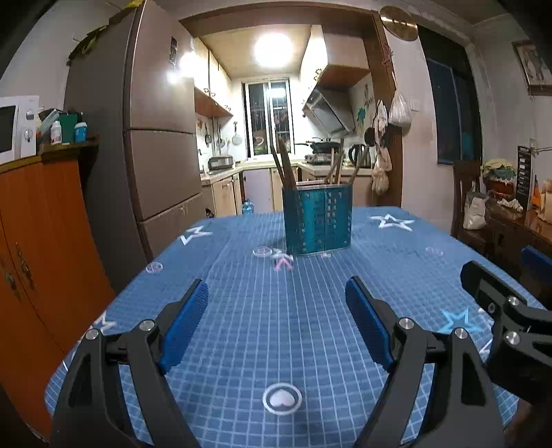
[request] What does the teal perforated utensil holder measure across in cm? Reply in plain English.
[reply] The span of the teal perforated utensil holder from edge to edge is 14.2cm.
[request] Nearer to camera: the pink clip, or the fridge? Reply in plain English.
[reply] Looking at the pink clip and the fridge, what sits nearer the lens is the pink clip.
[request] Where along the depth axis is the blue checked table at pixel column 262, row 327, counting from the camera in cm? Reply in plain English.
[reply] Relative to the camera, the blue checked table sits at a depth of 25.2cm.
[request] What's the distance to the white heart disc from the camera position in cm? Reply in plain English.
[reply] Relative to the camera, the white heart disc sits at a depth of 15.2cm.
